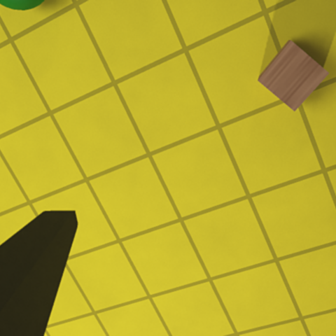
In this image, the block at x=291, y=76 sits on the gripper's right.
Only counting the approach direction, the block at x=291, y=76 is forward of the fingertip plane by 0.150 m.
